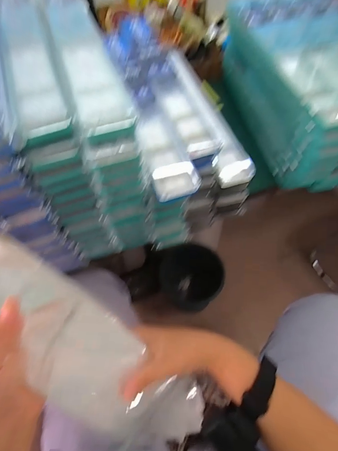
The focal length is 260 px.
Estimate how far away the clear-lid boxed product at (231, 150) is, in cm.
47.6
